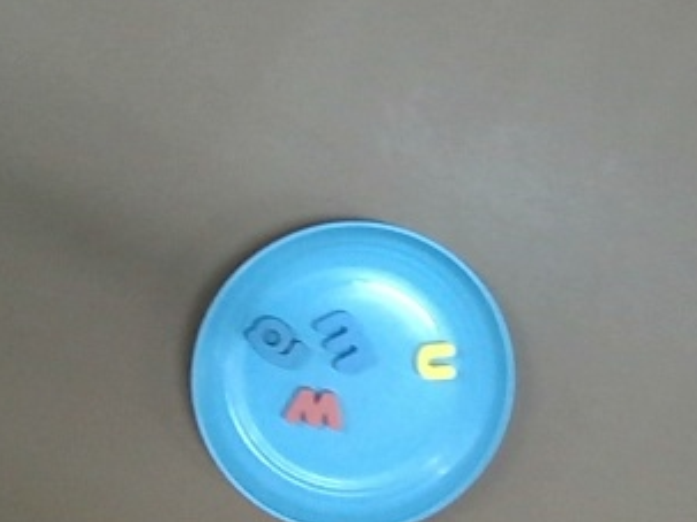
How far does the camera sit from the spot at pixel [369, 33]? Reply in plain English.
It's roughly 55.1 centimeters from the lens.
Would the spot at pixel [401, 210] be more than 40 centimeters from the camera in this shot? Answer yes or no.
yes
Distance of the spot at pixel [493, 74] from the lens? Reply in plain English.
55.5 centimeters from the camera.
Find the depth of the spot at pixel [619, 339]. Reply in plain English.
The spot at pixel [619, 339] sits about 57.2 centimeters away.
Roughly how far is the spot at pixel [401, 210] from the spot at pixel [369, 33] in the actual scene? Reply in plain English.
Around 11.0 centimeters, point to point.
